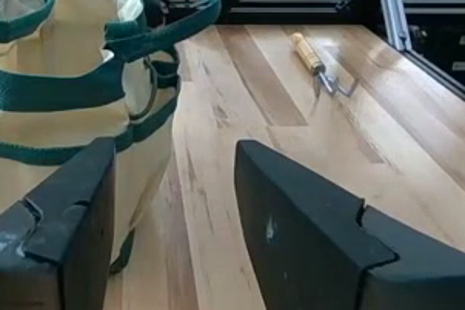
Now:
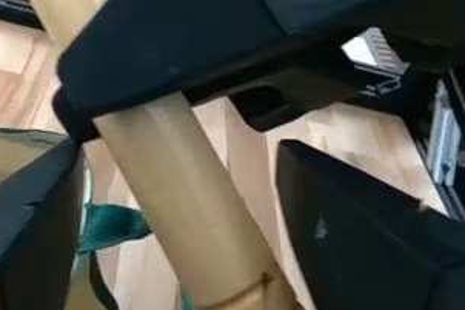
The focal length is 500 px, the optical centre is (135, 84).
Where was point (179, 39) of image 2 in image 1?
out of view
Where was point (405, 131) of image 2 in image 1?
[369, 32]
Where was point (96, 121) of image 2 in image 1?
moved
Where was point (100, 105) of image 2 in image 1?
moved
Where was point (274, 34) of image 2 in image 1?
moved
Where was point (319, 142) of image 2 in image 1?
[300, 44]
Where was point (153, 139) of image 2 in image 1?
out of view
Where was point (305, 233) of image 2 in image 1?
on the gripper
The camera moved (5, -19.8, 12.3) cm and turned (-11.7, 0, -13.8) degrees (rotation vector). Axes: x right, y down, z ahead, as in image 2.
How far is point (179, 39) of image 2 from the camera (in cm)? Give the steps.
Match in image 1: out of view, so can't triangulate
Estimated depth ~ 8.4 cm
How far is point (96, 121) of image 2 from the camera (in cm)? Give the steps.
Match in image 1: it moved, so can't triangulate
Estimated depth ~ 9.3 cm
